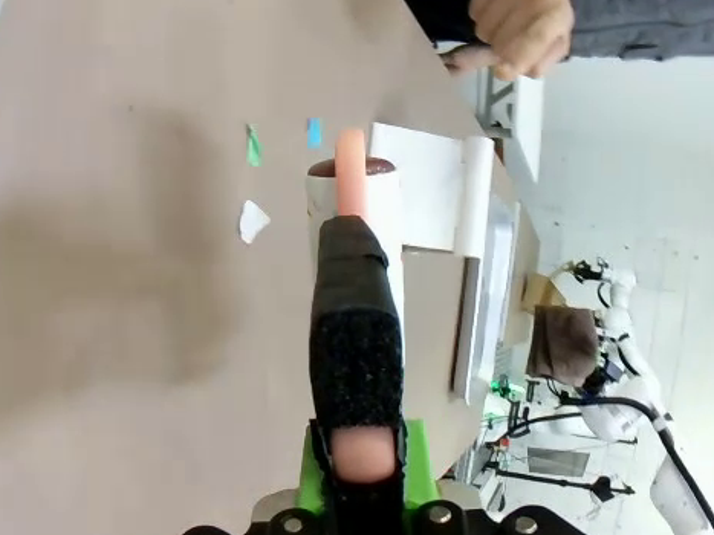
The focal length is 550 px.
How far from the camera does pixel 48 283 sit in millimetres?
195

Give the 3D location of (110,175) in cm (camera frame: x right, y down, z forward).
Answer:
(-10.5, -4.1, 22.0)

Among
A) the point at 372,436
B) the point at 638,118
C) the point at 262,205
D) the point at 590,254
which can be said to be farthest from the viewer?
the point at 590,254

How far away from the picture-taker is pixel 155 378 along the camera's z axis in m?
0.257

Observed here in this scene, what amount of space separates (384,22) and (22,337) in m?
0.411

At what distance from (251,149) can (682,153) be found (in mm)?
4601

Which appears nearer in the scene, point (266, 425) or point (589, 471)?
point (266, 425)

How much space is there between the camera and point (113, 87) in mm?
214

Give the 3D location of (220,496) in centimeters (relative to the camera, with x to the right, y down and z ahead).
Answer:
(-8.6, 14.1, 31.7)

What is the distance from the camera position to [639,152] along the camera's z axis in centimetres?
409.2

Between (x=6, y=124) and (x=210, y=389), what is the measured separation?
0.607 ft

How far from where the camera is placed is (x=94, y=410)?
220 millimetres

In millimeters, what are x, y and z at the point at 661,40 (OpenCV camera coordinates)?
(469, -365, 726)

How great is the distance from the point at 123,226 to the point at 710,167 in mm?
4712

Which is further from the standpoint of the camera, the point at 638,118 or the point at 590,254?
the point at 590,254

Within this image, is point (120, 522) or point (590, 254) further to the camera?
point (590, 254)

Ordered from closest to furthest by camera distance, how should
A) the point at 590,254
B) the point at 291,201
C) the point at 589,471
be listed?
the point at 291,201, the point at 589,471, the point at 590,254

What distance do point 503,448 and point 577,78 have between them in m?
2.630

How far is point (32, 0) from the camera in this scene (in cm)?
16.7

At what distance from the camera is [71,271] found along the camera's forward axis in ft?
0.673

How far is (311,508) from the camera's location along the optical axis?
0.356ft

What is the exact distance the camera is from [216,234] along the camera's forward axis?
29.3 centimetres

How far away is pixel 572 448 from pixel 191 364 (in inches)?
125.22
